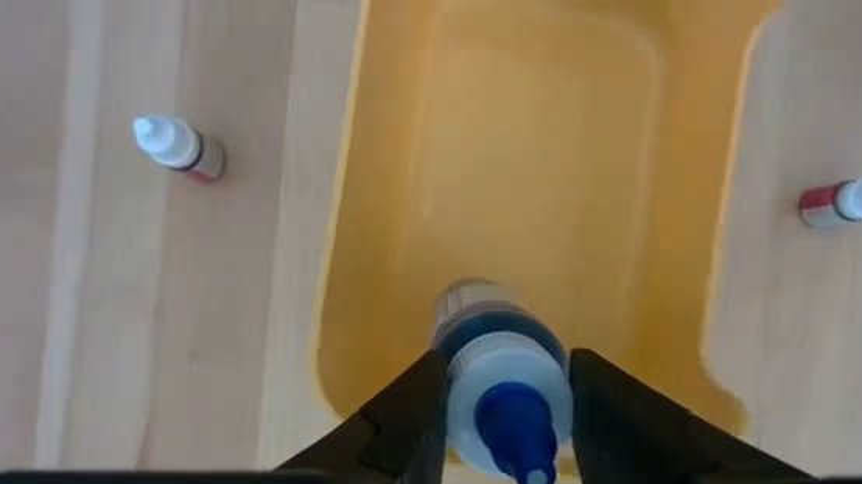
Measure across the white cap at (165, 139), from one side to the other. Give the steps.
Real span ≈ 1.7 cm
Opposite edges: (165, 117), (165, 165)
Span in the image = 165 - 117 = 48 px
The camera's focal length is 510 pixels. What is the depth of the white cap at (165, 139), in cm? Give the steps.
Depth = focal length × real span / span in the image = 510 × 1.7 / 48 = 18.1 cm
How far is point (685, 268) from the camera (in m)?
0.208
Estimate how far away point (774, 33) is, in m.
0.245
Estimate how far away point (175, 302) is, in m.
0.220
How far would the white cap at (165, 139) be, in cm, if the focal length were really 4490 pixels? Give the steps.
Depth = focal length × real span / span in the image = 4490 × 1.7 / 48 = 159.0 cm
